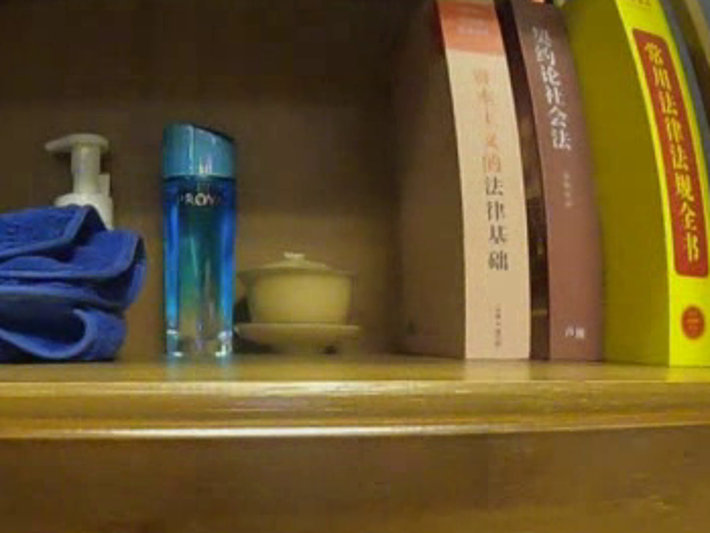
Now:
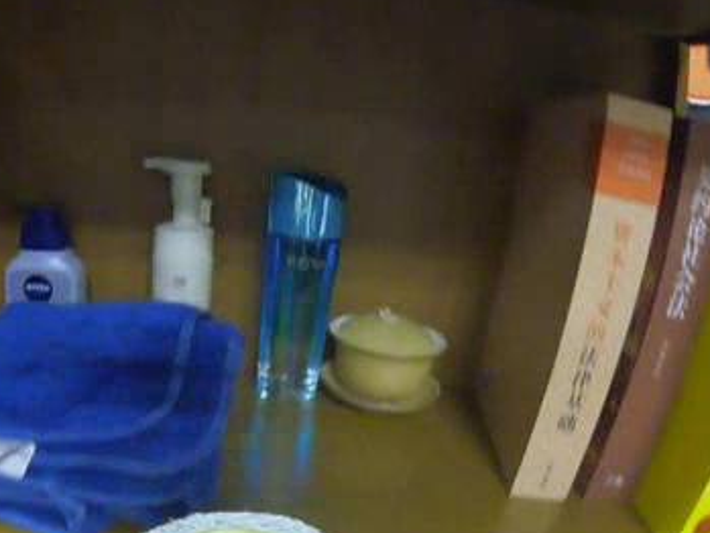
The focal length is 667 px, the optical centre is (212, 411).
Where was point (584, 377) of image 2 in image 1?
[497, 208]
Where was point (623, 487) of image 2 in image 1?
[587, 339]
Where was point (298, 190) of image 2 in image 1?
[187, 133]
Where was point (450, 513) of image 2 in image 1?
[405, 361]
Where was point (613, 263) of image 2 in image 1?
[483, 102]
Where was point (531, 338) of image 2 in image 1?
[438, 219]
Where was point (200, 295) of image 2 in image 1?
hidden
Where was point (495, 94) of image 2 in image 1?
[357, 72]
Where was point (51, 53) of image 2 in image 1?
out of view
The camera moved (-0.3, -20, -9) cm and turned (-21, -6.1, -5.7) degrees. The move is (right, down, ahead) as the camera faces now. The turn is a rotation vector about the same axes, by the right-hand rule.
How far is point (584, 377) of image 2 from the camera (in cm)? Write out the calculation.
Match in image 1: (497, 208)
Lens distortion: too large to triangulate
Estimated depth ≈ 34.6 cm
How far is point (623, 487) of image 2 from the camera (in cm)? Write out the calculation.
Match in image 1: (587, 339)
Lens distortion: too large to triangulate
Estimated depth ≈ 38.0 cm
